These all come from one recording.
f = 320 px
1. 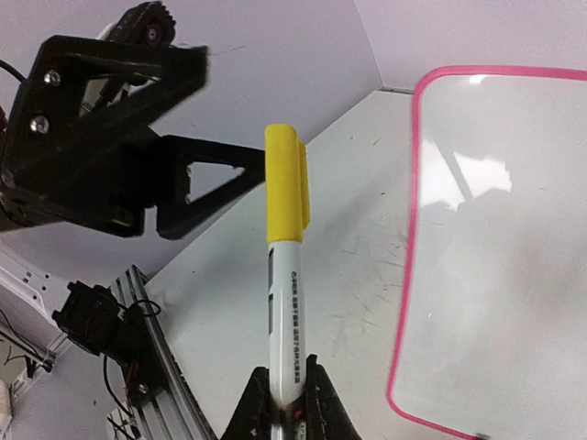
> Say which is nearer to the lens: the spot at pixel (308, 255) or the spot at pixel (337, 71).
spot at pixel (308, 255)
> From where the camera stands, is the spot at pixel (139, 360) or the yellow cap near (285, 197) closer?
yellow cap near (285, 197)
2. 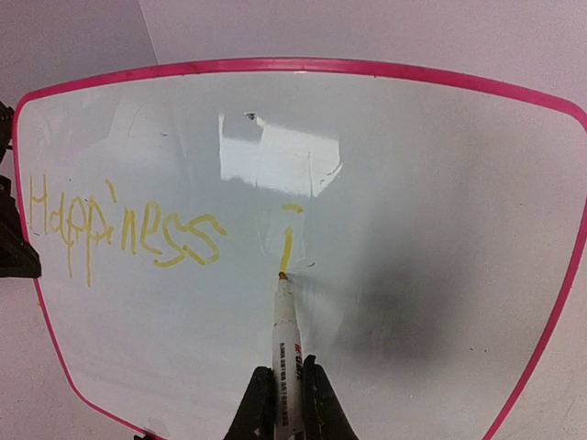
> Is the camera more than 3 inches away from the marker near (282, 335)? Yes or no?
yes
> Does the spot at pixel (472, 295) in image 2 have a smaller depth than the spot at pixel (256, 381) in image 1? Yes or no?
no
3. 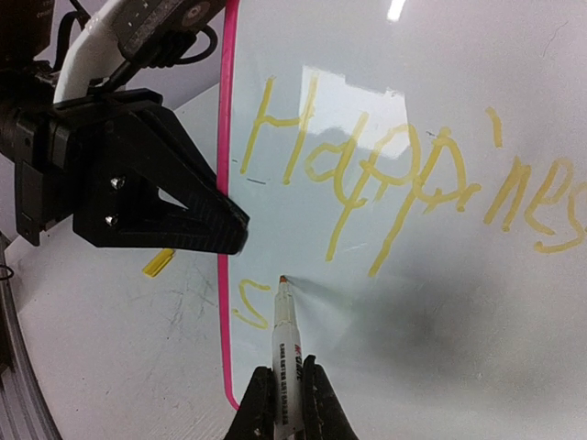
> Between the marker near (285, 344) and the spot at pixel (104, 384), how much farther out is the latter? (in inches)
5.9
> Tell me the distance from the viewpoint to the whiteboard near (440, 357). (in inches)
4.9
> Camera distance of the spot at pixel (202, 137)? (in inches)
19.3
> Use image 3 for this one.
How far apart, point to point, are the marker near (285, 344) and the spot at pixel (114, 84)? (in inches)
5.5
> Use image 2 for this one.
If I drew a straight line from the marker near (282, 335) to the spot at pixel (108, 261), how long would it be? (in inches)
4.7
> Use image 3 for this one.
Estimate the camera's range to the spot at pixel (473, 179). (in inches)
3.9
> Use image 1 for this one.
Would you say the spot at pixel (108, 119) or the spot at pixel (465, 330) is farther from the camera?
spot at pixel (465, 330)
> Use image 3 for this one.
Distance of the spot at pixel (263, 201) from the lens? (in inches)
5.5
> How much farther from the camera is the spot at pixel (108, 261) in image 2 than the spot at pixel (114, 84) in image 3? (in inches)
1.3
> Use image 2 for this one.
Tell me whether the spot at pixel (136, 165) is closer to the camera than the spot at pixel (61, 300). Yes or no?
yes
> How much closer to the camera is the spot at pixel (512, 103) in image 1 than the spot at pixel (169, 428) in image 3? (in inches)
3.3
